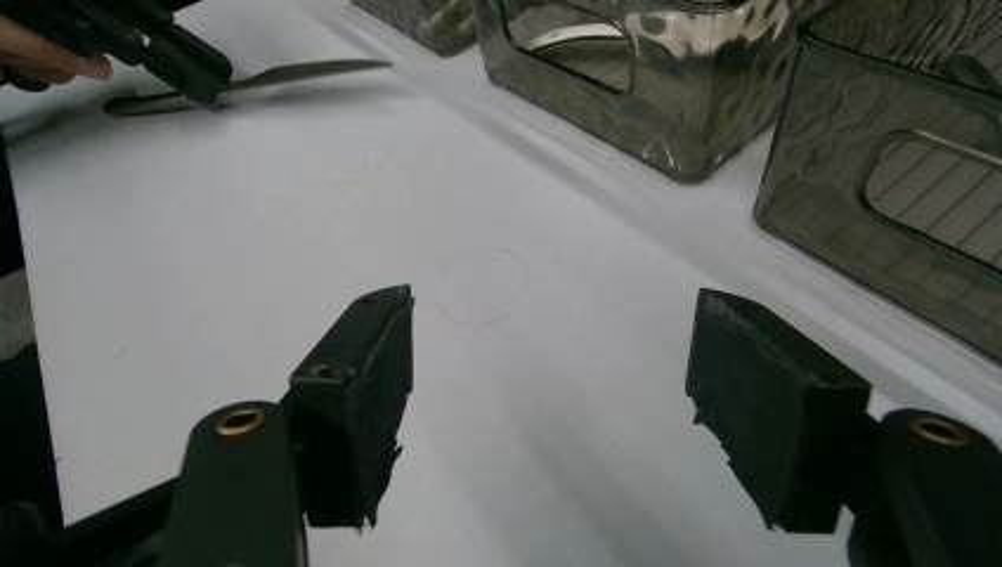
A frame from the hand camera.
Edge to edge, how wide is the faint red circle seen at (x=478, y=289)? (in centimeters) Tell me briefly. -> My estimate is 3.8 cm.
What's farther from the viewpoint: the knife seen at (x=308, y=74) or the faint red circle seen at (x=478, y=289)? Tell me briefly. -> It's the knife.
